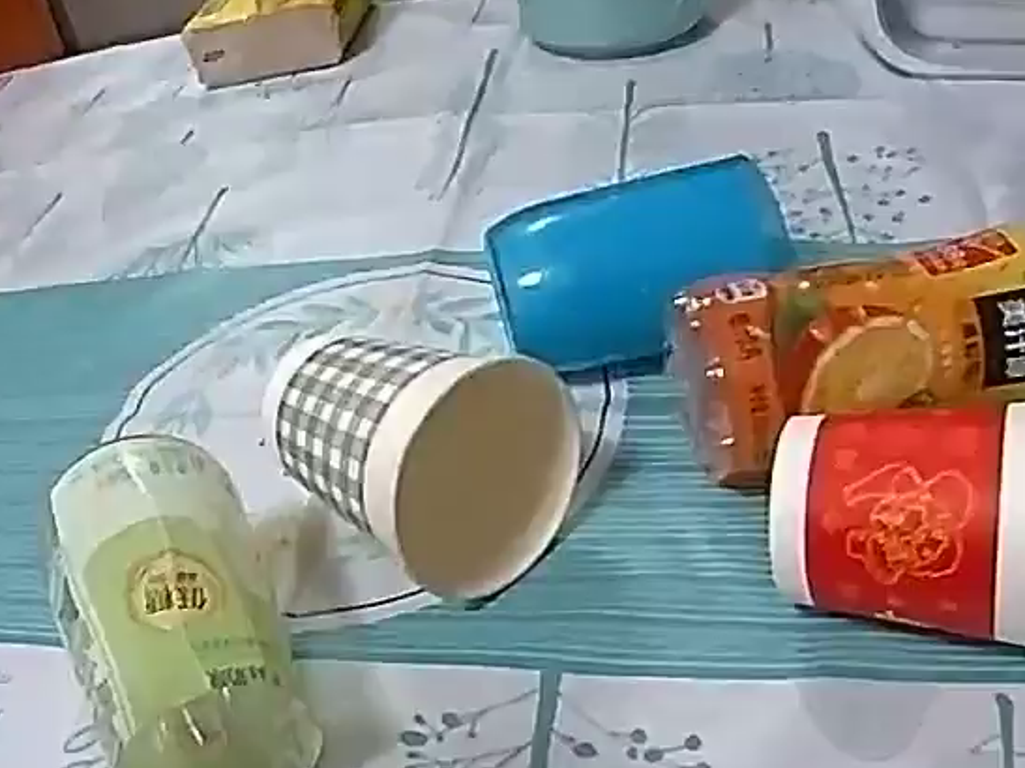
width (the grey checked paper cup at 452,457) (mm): 63
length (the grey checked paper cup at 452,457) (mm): 95
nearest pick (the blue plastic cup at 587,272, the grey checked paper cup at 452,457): grey checked paper cup
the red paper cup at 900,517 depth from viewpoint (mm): 274
